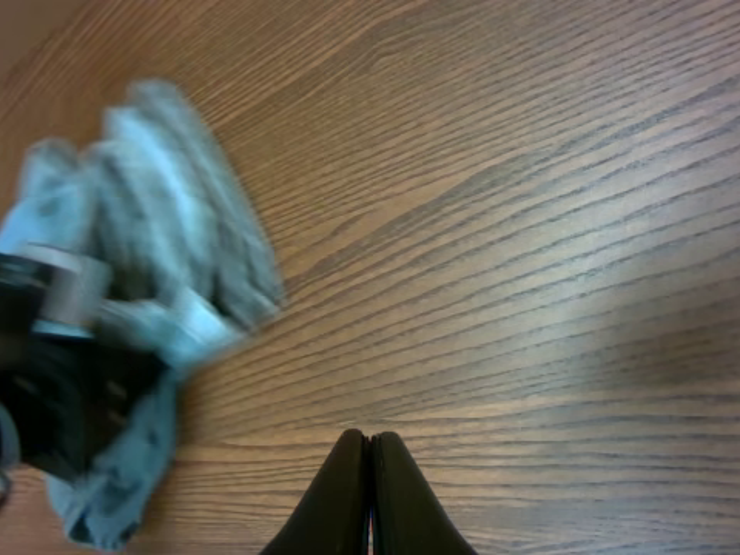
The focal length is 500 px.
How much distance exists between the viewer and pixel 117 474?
34.6cm

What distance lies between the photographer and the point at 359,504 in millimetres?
68

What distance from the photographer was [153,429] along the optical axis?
0.362m

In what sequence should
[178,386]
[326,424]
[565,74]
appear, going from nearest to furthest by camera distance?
[565,74], [326,424], [178,386]

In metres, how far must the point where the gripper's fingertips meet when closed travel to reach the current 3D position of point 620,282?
0.183

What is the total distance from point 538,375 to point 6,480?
547mm

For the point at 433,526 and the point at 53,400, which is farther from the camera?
the point at 53,400

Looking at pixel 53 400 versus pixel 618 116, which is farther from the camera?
pixel 53 400

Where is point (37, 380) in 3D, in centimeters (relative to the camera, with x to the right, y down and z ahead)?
(-19.0, 5.9, 28.3)

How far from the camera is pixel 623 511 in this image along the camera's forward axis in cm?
23.6

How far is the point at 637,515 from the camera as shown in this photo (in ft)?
0.764

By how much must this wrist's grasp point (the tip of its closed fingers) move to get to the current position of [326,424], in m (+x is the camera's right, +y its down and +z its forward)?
(-0.027, 0.058, 0.220)

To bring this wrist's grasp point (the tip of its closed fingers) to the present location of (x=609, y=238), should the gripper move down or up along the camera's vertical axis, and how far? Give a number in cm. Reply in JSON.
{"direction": "up", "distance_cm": 5.3}

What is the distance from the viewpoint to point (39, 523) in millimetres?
481

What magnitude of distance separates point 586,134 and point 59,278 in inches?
11.78

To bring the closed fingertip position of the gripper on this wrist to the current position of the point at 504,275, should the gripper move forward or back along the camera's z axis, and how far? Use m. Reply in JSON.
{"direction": "forward", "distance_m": 0.163}

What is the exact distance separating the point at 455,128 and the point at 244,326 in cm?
19.0

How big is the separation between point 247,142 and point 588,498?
0.952 ft

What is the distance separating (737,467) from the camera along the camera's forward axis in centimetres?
21.3

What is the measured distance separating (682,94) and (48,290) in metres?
0.343

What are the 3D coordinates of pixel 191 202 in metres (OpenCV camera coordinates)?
(-0.120, -0.050, 0.335)

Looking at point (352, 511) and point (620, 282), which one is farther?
point (620, 282)

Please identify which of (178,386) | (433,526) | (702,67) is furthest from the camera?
(178,386)

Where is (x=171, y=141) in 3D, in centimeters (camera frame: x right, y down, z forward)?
(-13.9, -9.6, 34.9)

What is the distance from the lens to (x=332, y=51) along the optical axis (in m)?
0.303

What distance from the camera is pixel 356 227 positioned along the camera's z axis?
0.981 ft

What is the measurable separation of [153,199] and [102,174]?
0.048m
